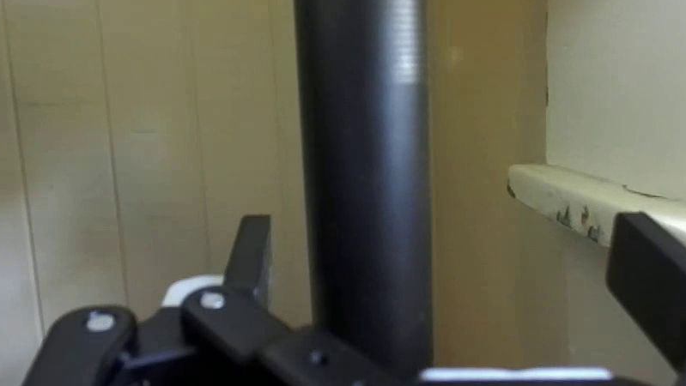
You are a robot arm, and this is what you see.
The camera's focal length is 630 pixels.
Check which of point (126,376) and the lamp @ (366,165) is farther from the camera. the lamp @ (366,165)
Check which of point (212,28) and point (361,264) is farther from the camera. point (212,28)
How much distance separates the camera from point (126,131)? 578 mm
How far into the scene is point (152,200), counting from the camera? 595 mm
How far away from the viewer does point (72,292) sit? 604 mm
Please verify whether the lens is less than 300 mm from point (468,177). no
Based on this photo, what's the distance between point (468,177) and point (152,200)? 294 mm
